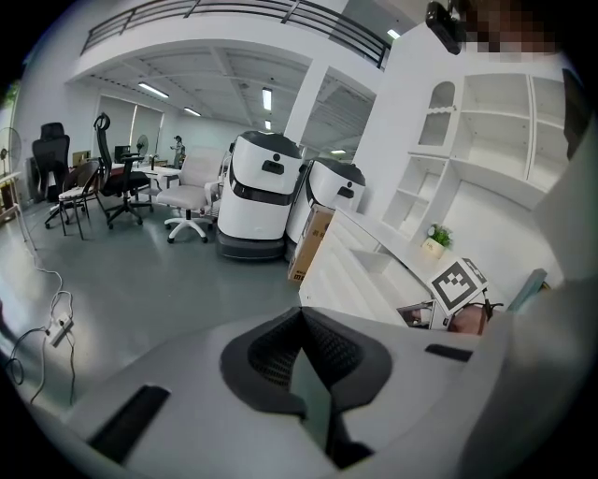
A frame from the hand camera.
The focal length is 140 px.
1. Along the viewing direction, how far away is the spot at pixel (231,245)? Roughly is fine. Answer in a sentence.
The camera is separated from the spot at pixel (231,245) by 42 inches.
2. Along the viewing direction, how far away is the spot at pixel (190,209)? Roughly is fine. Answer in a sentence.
The camera is separated from the spot at pixel (190,209) by 39 inches.
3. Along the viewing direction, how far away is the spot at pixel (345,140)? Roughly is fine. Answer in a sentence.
The camera is separated from the spot at pixel (345,140) by 156 inches.
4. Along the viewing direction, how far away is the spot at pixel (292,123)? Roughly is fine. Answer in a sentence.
The camera is separated from the spot at pixel (292,123) by 55 inches.
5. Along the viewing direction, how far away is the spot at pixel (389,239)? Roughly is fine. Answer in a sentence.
The camera is separated from the spot at pixel (389,239) by 21 inches.
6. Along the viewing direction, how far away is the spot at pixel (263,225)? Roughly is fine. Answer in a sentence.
The camera is separated from the spot at pixel (263,225) by 45 inches.
